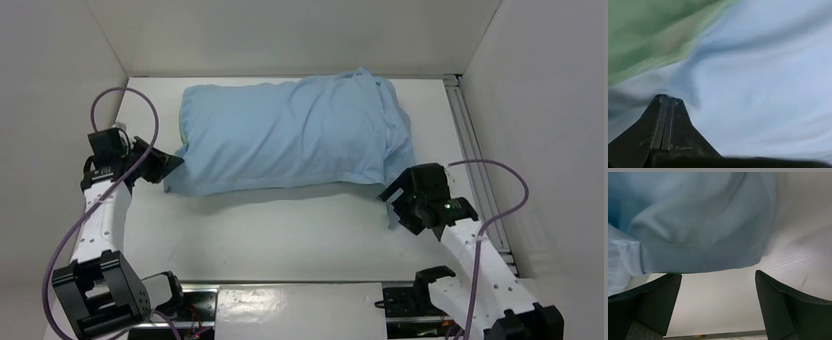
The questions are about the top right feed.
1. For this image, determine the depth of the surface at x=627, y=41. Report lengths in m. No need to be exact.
about 0.17m
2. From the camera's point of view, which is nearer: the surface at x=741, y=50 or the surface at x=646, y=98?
the surface at x=646, y=98
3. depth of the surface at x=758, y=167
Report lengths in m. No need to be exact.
about 0.03m
